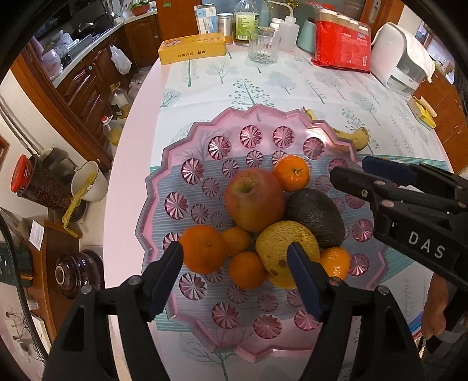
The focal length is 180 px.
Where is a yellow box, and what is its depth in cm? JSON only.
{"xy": [187, 48], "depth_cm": 33.9}
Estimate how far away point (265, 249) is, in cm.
15.2
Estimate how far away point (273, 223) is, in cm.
17.7
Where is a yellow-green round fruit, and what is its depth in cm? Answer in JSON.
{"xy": [273, 241], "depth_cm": 15.0}
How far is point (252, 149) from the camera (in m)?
0.224
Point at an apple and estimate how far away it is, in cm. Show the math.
Position in the image: (254, 196)
Endpoints: (229, 215), (279, 182)
Size in the image = sqrt((279 - 229)^2 + (215 - 182)^2) = 60 px
True size ≈ 6.2 cm
Depth = focal length * true size / size in the image = 180 * 6.2 / 60 = 18.6 cm
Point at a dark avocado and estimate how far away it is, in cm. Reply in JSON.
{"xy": [311, 208], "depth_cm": 17.4}
